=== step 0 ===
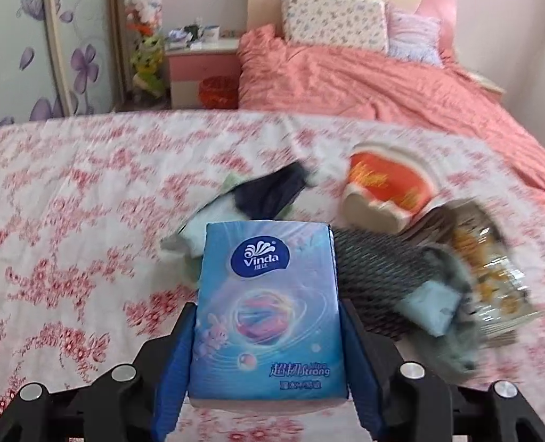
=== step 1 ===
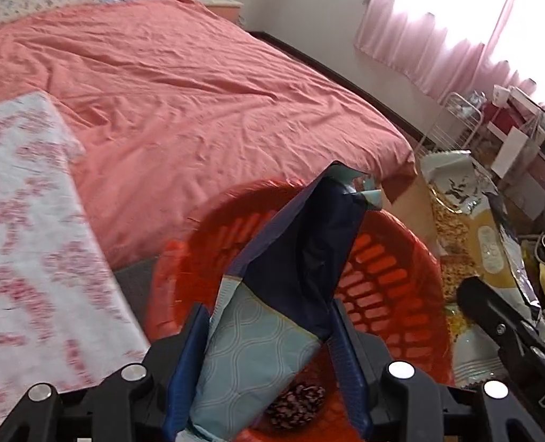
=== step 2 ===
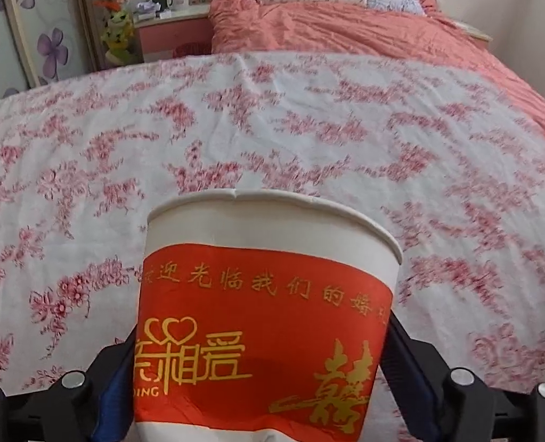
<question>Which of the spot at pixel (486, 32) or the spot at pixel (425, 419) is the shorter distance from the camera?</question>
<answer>spot at pixel (425, 419)</answer>
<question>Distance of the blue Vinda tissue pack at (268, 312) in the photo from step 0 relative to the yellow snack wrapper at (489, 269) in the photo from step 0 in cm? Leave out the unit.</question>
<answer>20.4</answer>
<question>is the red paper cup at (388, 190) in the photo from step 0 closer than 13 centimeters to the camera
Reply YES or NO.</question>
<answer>NO</answer>
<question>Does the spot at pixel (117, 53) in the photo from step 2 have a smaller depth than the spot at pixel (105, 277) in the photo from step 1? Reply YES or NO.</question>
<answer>NO</answer>
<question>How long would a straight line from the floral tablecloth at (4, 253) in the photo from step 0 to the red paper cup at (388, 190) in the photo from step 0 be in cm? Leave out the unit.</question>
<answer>33.8</answer>
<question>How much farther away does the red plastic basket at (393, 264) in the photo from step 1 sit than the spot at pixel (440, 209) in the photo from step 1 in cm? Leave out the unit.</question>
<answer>16.7</answer>
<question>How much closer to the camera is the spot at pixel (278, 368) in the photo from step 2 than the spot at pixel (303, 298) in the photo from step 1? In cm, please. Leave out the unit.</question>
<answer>2.5</answer>
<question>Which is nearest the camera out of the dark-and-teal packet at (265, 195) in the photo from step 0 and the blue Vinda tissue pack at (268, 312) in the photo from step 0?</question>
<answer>blue Vinda tissue pack</answer>
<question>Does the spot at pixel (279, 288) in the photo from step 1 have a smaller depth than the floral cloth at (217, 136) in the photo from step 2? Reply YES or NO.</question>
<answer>YES</answer>
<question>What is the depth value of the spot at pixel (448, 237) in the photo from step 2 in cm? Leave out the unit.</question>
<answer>17.1</answer>
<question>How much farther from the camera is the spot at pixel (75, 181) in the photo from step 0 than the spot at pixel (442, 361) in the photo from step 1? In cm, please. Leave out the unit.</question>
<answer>4.0</answer>
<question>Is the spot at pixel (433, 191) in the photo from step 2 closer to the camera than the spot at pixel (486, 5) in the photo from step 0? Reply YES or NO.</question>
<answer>YES</answer>
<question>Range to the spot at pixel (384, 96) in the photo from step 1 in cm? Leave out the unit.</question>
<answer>233.5</answer>
